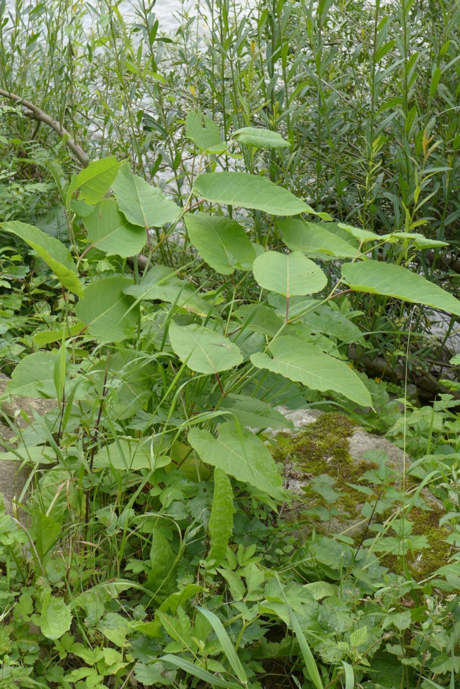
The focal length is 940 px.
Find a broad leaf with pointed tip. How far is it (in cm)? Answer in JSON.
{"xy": [248, 193], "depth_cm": 170.6}
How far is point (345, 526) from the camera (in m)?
1.704
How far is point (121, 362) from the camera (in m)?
1.691
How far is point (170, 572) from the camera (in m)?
1.499
